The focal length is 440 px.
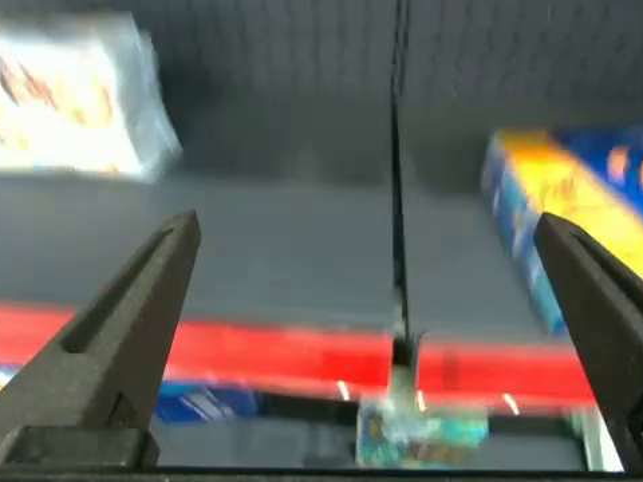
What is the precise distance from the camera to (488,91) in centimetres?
45.9

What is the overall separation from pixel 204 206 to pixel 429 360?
207 mm

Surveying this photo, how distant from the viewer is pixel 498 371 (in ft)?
0.891

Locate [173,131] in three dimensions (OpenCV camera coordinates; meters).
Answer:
(-0.135, -0.100, 0.405)

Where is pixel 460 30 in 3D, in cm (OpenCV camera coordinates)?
(13.5, -20.5, 42.1)

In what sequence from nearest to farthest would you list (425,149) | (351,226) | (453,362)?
(453,362) → (351,226) → (425,149)

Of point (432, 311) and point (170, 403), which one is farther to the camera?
point (170, 403)

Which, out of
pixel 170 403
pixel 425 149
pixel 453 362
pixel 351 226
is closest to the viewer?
pixel 453 362

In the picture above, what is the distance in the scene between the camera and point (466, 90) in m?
0.460

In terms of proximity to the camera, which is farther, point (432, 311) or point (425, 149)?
point (425, 149)

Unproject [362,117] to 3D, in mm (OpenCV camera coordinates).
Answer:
(41, -124, 439)

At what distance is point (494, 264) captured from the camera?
30.7 centimetres

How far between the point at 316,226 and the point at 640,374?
26.6cm

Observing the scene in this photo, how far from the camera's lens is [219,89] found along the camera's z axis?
477 mm

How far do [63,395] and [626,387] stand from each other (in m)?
0.100

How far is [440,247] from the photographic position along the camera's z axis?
32.0 cm

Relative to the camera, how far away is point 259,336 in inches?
10.93

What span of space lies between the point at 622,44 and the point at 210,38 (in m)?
0.406

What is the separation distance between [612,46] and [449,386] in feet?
1.229

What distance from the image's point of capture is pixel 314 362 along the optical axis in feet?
0.921

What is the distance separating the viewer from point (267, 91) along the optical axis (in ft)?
1.552

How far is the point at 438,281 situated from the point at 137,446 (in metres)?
0.259

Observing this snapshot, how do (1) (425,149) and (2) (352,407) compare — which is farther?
(2) (352,407)
